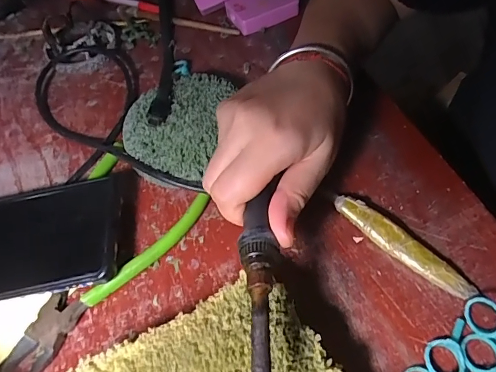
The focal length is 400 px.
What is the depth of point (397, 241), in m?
0.258
